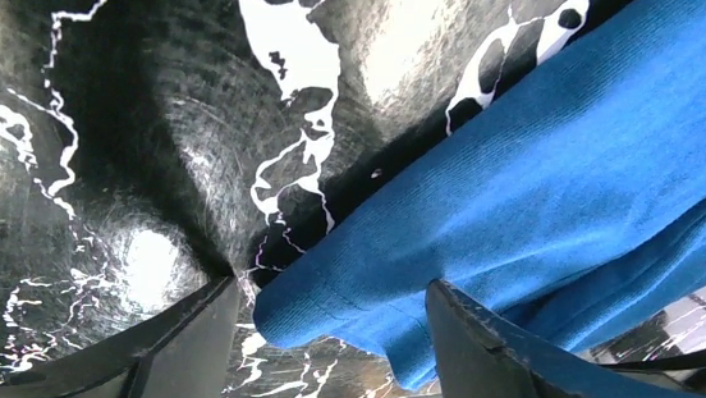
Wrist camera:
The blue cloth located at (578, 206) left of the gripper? Nope.
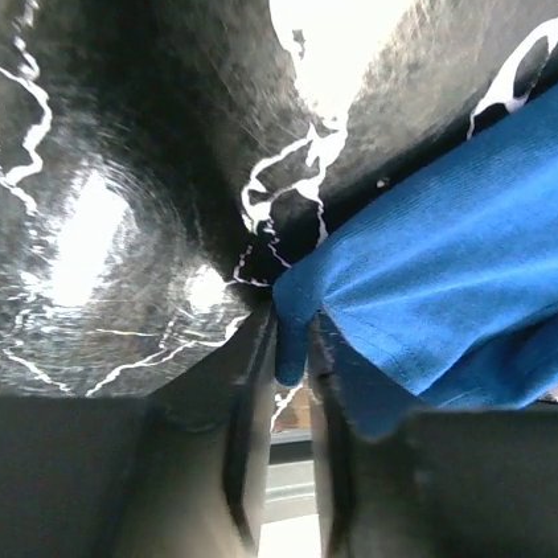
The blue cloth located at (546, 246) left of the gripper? Nope.
